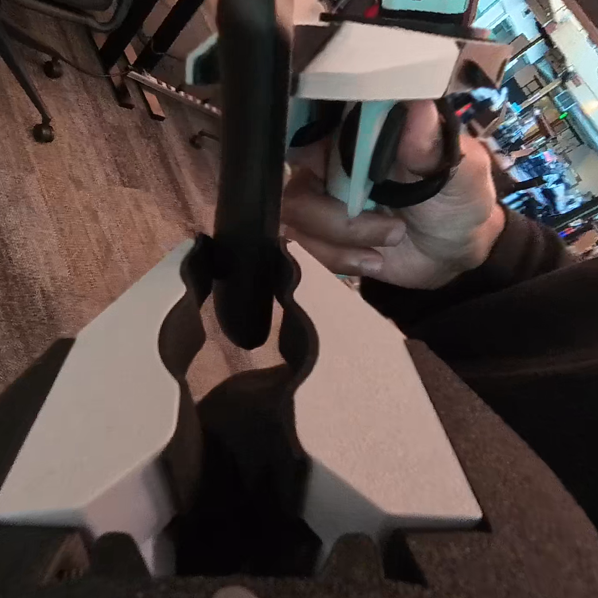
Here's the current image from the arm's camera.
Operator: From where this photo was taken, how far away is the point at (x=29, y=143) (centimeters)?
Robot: 150.9
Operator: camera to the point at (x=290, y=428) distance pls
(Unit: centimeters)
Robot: 7.6
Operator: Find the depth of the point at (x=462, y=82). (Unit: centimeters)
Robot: 16.2
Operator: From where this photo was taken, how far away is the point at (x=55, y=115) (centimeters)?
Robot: 166.7
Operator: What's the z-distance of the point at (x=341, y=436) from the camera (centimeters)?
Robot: 7.7
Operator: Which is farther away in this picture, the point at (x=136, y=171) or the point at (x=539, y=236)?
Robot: point at (x=136, y=171)
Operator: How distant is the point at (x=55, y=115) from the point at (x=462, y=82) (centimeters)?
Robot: 191.7
